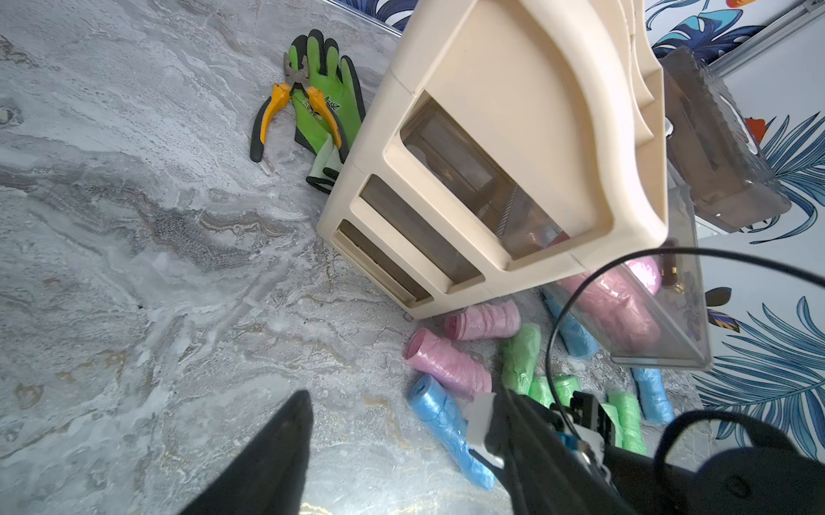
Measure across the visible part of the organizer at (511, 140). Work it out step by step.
Actual span ≈ 20.0 cm
Edge pixels: (346, 159), (664, 159)
Span in pixels = 664 - 346 = 318 px
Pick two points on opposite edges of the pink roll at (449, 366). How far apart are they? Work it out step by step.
Actual span ≈ 3.9 cm
Edge pixels: (439, 382), (459, 351)
Span in pixels = sqrt((459 - 439)^2 + (382 - 351)^2) = 37 px
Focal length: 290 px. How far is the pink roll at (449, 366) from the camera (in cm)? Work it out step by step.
Depth = focal length * actual span / span in pixels = 290 * 3.9 / 37 = 30.6 cm
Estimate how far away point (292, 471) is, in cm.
8.1
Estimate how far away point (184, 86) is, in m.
0.31
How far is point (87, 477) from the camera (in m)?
0.20
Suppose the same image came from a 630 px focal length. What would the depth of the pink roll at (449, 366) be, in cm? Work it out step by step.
Depth = focal length * actual span / span in pixels = 630 * 3.9 / 37 = 66.4 cm
